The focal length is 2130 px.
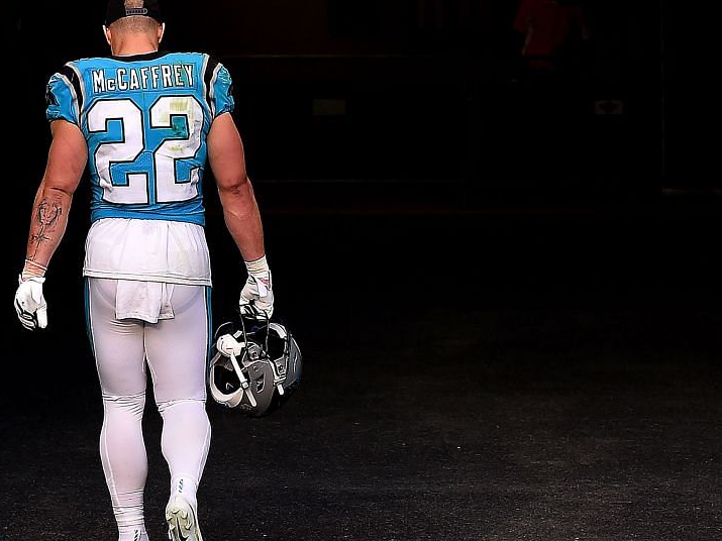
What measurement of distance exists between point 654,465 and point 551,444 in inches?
21.8

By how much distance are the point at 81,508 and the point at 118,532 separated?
2.78ft

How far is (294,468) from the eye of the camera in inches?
332

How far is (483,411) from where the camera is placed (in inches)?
380

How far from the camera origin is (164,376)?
6.64 m

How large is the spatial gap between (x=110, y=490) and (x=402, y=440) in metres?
2.53

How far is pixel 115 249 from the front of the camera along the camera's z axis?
21.3 feet

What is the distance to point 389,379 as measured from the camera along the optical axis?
10.4m

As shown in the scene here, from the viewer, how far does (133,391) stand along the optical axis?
263 inches

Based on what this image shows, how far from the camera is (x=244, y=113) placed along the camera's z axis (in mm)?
19387

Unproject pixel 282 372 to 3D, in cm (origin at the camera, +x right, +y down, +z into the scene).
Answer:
(-25, 33, 680)

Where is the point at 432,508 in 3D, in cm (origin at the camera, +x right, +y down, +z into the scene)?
(26, 86, 780)

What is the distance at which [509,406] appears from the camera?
9.78 metres

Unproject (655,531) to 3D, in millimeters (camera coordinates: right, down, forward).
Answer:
(1013, 900, 7464)

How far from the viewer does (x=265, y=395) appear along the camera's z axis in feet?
22.3
